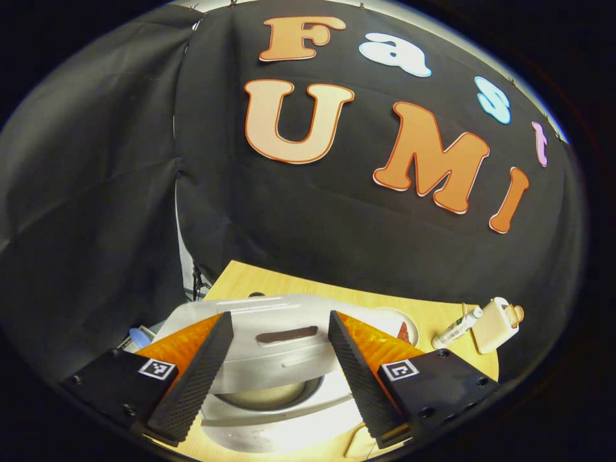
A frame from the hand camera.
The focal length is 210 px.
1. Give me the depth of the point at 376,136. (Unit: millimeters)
434
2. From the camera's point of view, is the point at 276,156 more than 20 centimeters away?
yes
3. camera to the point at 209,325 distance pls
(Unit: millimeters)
113
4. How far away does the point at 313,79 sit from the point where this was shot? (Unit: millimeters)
378
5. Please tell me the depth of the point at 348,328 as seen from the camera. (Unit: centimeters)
12.0
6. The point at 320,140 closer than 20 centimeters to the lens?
no
